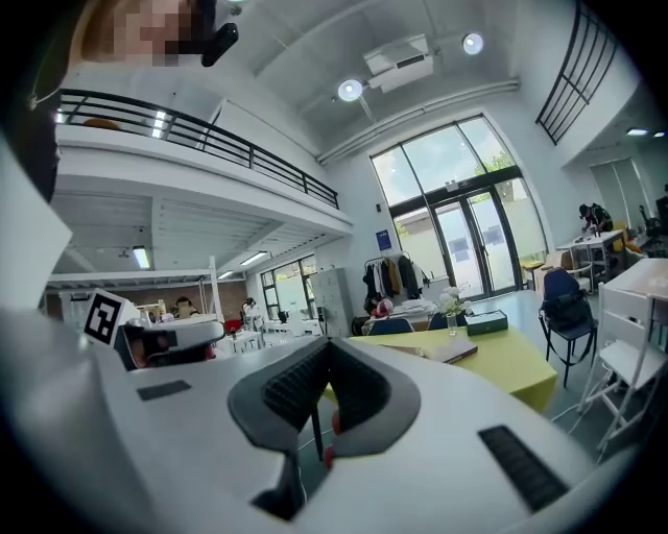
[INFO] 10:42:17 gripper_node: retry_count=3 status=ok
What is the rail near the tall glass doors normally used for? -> It is used for hanging up clothes such as coats and jackets.
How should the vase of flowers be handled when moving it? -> Hold it gently and keep it upright.
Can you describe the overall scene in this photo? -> This is a bright, high-ceilinged indoor workspace with white walls, an upper level behind black railings and tall glass doors. Tables, chairs and a rack of clothes are spread around the room. Parts of a white and black gripper fill the foreground.
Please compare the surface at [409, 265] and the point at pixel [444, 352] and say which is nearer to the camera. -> The point at pixel [444, 352].
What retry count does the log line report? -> The log line reports a retry count of 3.
